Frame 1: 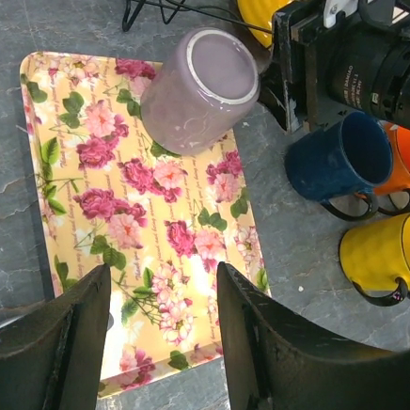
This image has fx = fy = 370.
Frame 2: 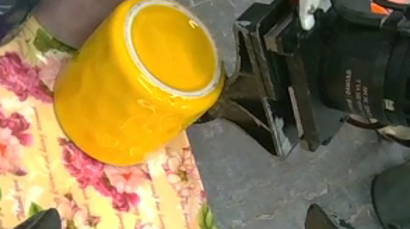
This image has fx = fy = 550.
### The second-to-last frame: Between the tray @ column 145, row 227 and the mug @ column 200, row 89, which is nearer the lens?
The mug.

